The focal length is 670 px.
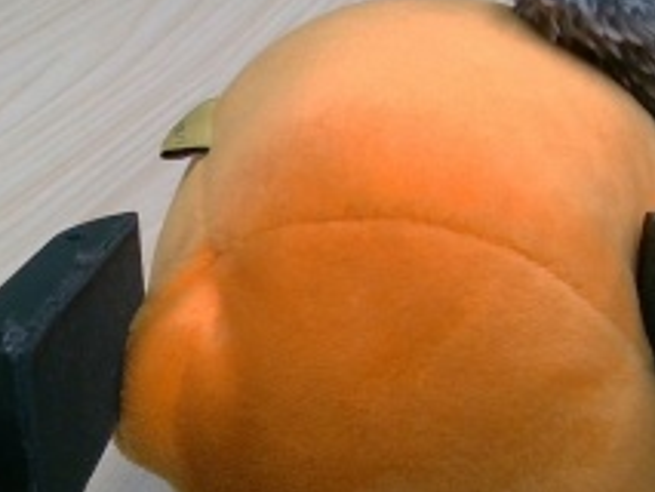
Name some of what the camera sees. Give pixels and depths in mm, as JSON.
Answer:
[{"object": "orange plush", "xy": [416, 333], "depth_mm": 78}]

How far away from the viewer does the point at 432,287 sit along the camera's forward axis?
77 millimetres

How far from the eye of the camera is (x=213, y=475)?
8.3 centimetres

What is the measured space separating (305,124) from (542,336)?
3.8 centimetres

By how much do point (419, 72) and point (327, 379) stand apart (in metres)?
0.040

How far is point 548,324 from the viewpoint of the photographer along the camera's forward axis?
0.255 ft

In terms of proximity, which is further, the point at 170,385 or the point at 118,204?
the point at 118,204

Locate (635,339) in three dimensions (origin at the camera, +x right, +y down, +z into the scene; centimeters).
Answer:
(3.9, 1.2, 8.4)

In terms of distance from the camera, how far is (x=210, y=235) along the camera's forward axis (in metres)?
0.084

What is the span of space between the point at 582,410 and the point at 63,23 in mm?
311

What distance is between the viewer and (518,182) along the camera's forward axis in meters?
0.079

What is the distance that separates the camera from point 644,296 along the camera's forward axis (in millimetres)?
89

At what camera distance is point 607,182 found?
86 mm

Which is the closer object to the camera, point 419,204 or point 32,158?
point 419,204

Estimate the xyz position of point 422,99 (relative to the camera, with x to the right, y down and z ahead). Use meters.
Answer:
(0.012, -0.018, 0.082)

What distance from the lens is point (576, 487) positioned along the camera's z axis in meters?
0.080

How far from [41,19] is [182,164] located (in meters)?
0.139
